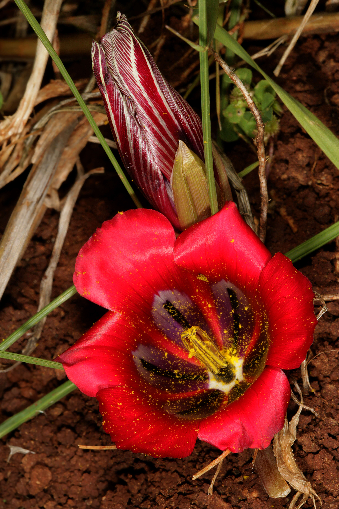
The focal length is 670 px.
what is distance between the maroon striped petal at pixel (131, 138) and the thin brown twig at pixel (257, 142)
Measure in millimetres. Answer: Approximately 28 millimetres
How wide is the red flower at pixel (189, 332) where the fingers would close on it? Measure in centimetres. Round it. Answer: Approximately 5 centimetres
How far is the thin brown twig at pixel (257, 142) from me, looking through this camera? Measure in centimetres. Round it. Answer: Approximately 14 centimetres
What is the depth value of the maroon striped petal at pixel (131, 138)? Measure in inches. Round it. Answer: Approximately 6 inches
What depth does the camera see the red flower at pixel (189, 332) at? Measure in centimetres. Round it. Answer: Approximately 15 centimetres
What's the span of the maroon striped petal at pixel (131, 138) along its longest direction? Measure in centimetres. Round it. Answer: Approximately 4 centimetres
